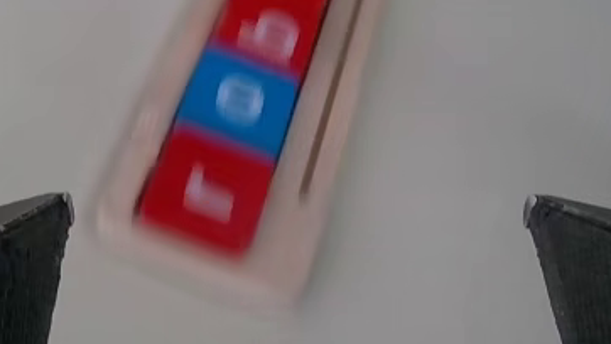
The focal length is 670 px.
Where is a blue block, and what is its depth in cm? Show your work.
Location: (237, 100)
Opposite edges: (190, 82), (289, 120)
Apparent size = sqrt((289 - 190)^2 + (120 - 82)^2) = 106 px
Real size: about 3.0 cm
Depth = focal length * real size / apparent size = 670 * 3.0 / 106 = 19.0 cm
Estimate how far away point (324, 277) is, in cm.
17.7
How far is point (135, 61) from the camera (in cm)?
19.7
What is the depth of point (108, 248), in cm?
16.5
